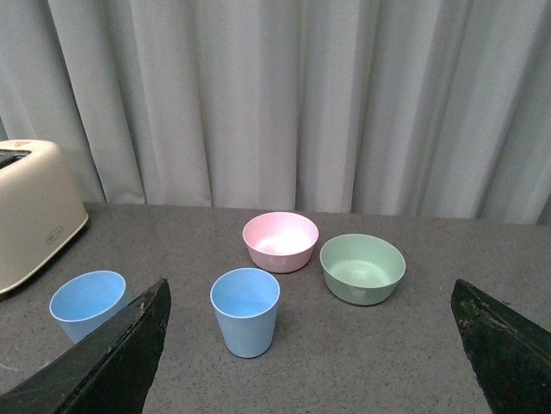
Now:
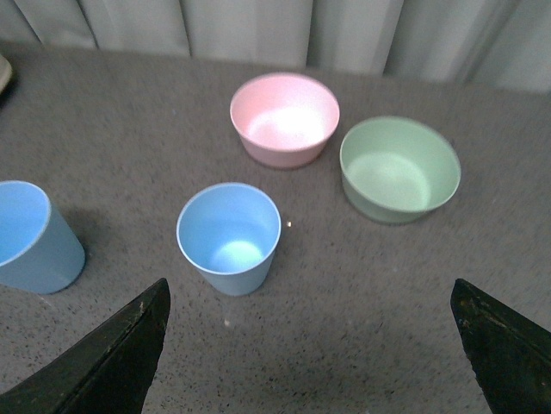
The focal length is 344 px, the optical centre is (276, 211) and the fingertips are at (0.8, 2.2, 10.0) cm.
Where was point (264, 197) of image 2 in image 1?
[269, 276]
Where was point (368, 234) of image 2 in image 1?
[347, 313]
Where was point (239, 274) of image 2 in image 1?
[252, 319]
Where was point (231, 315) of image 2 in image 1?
[244, 373]
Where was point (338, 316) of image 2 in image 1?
[328, 371]
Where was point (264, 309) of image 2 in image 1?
[270, 367]
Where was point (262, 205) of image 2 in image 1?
[267, 283]
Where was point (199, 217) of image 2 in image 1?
[223, 293]
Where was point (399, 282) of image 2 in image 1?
[374, 345]
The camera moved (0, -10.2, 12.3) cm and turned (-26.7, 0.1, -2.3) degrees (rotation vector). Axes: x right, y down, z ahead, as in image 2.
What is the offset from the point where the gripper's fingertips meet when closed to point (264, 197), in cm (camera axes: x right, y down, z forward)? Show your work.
Match in image 1: (269, 276)
Lens distortion: small
Corrected for the turn = (269, 276) rotated by (26.7, -0.1, 2.3) degrees = (269, 112)
Shift in y = 112 - 197 = -85 px
Pixels from centre = 112 - 211 = -99 px
Depth = (focal length * move down - pixels from centre * move ahead) / shift = (344 * (-10.2) - (-99) * 12.3) / (-85) = (-3508.8 - (-1217.7)) / (-85) = -2291.1 / (-85) = 27.0 cm
Right of the camera = (x - centre x) * depth / focal length = (264 - 276) * 27.0 / 344 = -0.9 cm
Down from the camera = (y - centre y) * depth / focal length = (197 - 211) * 27.0 / 344 = -1.1 cm
From the fingertips = (right, down, depth) - fingertips = (-0.9, -1.1, 27.0) - (0.8, 2.2, 10.0) = (-1.7, -3.3, 17.0) cm
Would closing now pinch that exact spot? no
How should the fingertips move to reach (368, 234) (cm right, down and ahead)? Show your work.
Match in image 1: (347, 313)
Lens distortion: small
Corrected for the turn = (347, 313) rotated by (26.7, -0.1, 2.3) degrees = (344, 152)
Shift in y = 152 - 234 = -82 px
Pixels from centre = 152 - 211 = -59 px
Depth = (focal length * move down - pixels from centre * move ahead) / shift = (344 * (-10.2) - (-59) * 12.3) / (-82) = (-3508.8 - (-725.7)) / (-82) = -2783.1 / (-82) = 33.9 cm
Right of the camera = (x - centre x) * depth / focal length = (368 - 276) * 33.9 / 344 = 9.1 cm
Down from the camera = (y - centre y) * depth / focal length = (234 - 211) * 33.9 / 344 = 2.3 cm
From the fingertips = (right, down, depth) - fingertips = (9.1, 2.3, 33.9) - (0.8, 2.2, 10.0) = (8.3, 0.1, 23.9) cm
Would closing now pinch that exact spot? no
